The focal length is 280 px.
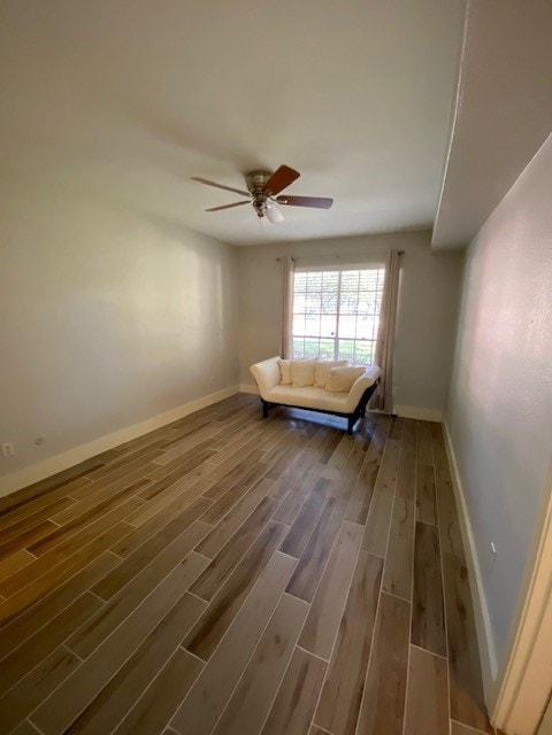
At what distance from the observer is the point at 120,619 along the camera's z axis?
135 centimetres

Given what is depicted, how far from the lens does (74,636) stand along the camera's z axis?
50.4 inches

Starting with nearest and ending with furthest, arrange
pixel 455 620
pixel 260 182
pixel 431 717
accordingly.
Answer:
pixel 431 717 → pixel 455 620 → pixel 260 182

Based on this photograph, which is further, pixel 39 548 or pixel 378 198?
pixel 378 198

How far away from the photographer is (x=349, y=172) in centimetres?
220

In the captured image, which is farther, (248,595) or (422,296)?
(422,296)

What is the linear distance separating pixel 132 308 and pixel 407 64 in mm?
3002

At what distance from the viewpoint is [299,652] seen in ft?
4.03

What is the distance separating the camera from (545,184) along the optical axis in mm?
1216

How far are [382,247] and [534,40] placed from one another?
10.7 feet

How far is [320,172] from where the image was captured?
86.6 inches

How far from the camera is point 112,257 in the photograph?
2908 mm

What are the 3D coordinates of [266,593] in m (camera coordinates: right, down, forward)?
(-0.05, 1.20, 1.49)

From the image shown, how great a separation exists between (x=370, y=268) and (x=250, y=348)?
7.77 ft

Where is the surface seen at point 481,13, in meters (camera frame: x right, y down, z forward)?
(0.55, -0.95, 0.75)

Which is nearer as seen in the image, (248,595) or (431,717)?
(431,717)

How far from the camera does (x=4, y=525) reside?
77.1 inches

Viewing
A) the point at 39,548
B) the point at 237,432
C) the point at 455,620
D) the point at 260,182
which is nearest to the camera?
the point at 455,620

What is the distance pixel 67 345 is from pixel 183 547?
2.09 metres

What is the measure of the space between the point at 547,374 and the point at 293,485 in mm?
1912

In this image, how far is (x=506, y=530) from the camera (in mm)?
1222

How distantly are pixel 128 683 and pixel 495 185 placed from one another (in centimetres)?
312

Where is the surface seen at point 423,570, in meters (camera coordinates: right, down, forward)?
(0.87, 1.19, 1.65)
